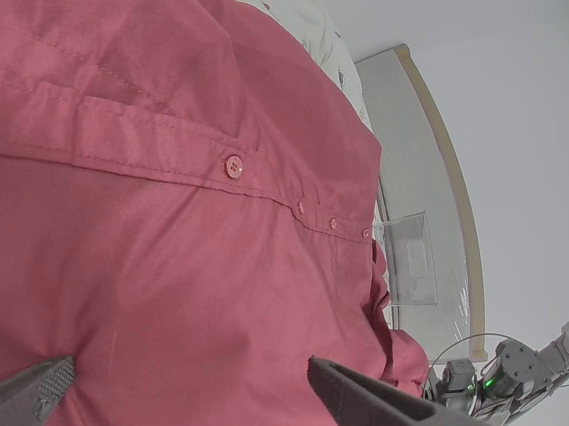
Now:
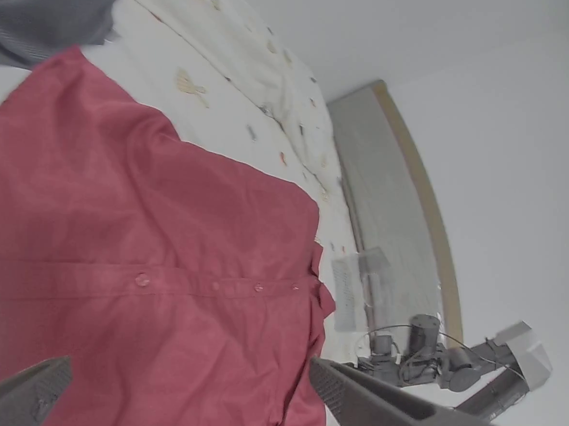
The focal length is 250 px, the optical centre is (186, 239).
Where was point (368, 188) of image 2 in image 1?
[392, 154]
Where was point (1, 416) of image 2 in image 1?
on the gripper
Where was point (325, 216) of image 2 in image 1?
hidden
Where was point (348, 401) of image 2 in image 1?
on the gripper
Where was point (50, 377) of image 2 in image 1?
on the gripper
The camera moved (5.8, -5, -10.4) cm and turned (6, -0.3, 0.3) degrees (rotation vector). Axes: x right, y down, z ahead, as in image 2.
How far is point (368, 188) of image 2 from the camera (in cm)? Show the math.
In image 1: (392, 154)
Lens distortion: too large to triangulate
Depth ≈ 101.5 cm
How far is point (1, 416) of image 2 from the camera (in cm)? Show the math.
In image 1: it moves with the camera, so can't triangulate
Depth ≈ 4.9 cm
